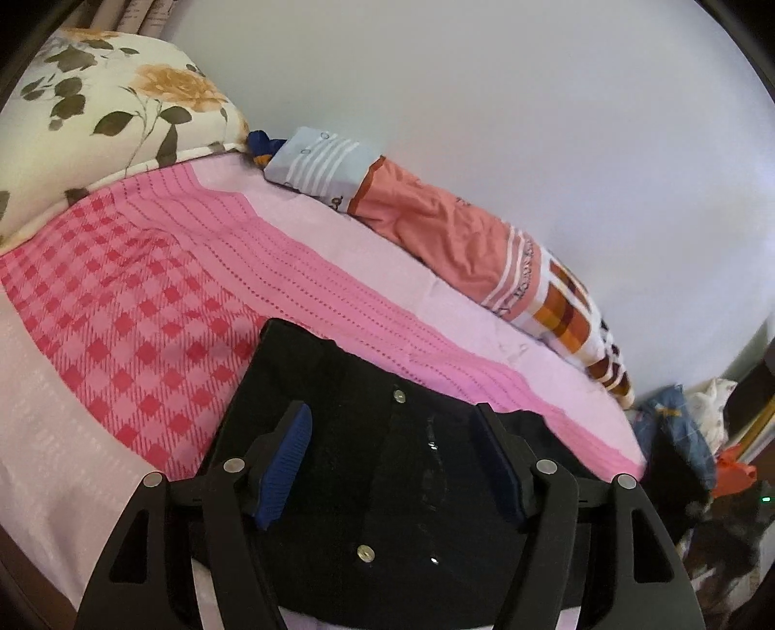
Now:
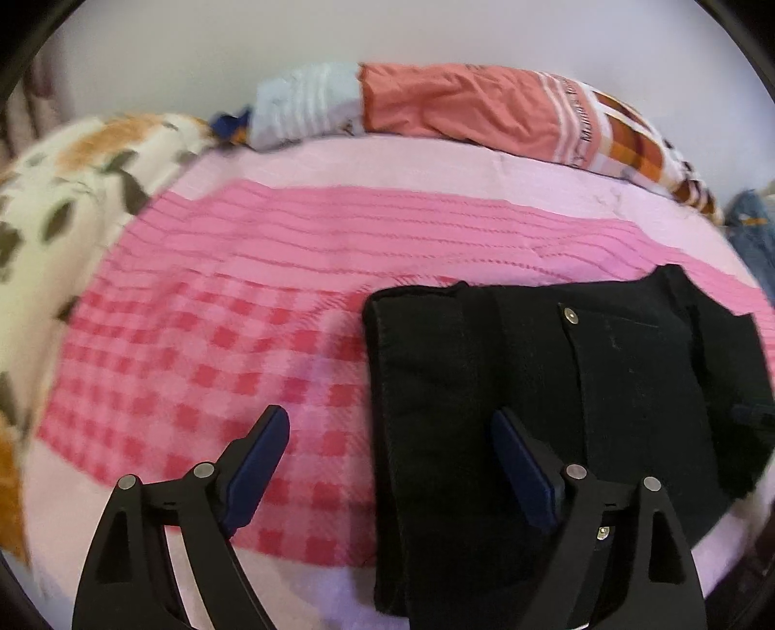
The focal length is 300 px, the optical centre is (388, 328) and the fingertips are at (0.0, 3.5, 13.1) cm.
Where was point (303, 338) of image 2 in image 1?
[219, 324]
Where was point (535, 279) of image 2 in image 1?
[392, 370]
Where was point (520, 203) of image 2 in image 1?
[425, 321]
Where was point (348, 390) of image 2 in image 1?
[228, 373]
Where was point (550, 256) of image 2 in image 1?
[419, 364]
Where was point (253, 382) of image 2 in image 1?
[175, 330]
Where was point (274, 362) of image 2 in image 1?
[194, 327]
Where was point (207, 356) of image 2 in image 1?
[155, 297]
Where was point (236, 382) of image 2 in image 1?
[164, 324]
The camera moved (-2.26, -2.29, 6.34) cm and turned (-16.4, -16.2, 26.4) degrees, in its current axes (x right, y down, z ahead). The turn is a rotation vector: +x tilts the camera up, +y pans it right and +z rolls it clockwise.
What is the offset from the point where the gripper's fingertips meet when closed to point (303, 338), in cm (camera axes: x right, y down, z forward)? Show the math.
In image 1: (219, 324)
Lens distortion: too large to triangulate
Depth ≈ 15.2 cm
Right of the camera = (x − centre x) × depth ÷ focal length = (303 − 388) × 15.2 ÷ 300 = -4.3 cm
Down from the camera = (y − centre y) × depth ÷ focal length = (338 − 328) × 15.2 ÷ 300 = 0.5 cm
From the fingertips = (right, down, depth) − fingertips = (-4.3, 0.5, 15.2) − (0.0, 3.5, 13.1) = (-4.3, -3.0, 2.1) cm
If I closed now, would that point be between the fingertips? no
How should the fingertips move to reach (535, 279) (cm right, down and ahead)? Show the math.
In image 1: (392, 370)
Lens distortion: too large to triangulate
Depth ≈ 18.6 cm
Right of the camera ≈ 10.1 cm
Down from the camera ≈ -3.4 cm
From the fingertips = (right, down, depth) − fingertips = (10.1, -3.4, 18.6) − (0.0, 3.5, 13.1) = (10.1, -6.9, 5.5) cm
If I closed now, would that point be between the fingertips? no
